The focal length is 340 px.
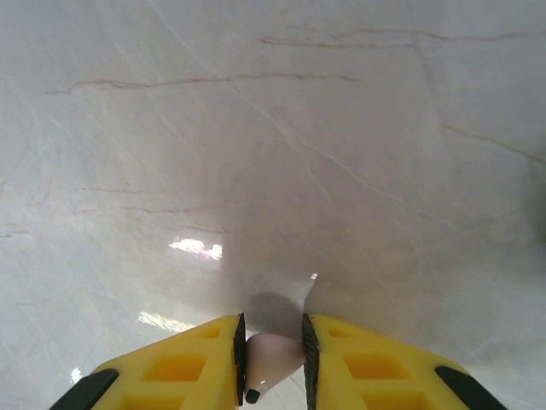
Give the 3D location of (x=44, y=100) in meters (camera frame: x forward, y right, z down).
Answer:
(0.083, -0.056, -0.026)

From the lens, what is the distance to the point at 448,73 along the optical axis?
0.062 m

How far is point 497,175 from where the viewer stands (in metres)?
0.067

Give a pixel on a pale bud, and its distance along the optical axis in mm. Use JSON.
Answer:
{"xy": [275, 360], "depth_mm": 86}

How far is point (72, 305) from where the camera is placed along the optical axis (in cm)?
11.2

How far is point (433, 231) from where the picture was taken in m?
0.074

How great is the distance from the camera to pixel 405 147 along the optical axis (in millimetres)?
69

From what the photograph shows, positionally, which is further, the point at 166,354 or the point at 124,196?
the point at 124,196

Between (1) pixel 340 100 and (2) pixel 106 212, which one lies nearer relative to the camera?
(1) pixel 340 100

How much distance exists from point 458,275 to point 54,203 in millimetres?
109

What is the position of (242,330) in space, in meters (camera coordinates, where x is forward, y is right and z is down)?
(0.085, -0.007, 0.032)

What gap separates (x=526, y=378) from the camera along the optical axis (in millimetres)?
84

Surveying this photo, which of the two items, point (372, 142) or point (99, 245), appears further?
point (99, 245)

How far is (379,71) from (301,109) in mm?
17

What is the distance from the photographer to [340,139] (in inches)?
2.79

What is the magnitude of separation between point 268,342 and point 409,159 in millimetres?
58

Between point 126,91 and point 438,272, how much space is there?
0.275ft

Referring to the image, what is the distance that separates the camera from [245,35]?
67 millimetres
